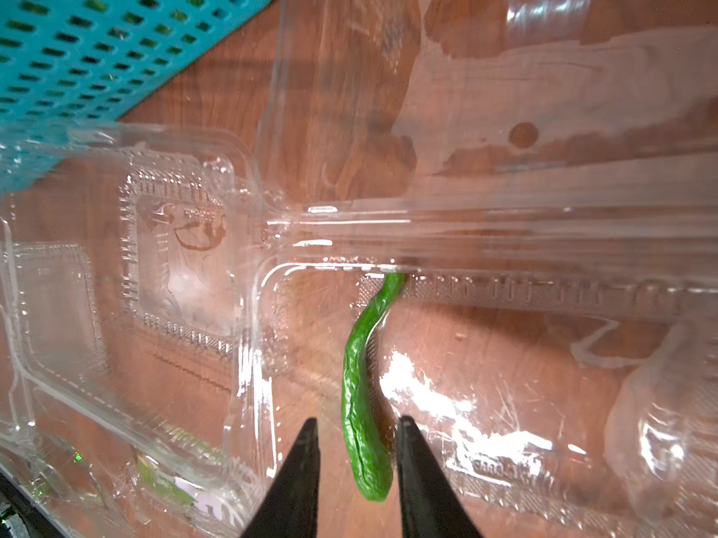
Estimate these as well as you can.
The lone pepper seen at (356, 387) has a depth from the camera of 14.4 centimeters.
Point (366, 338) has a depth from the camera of 14.4 centimeters.
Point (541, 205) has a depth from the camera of 11.1 centimeters.
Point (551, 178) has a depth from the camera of 10.9 centimeters.
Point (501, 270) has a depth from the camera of 12.0 centimeters.
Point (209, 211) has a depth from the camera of 17.5 centimeters.
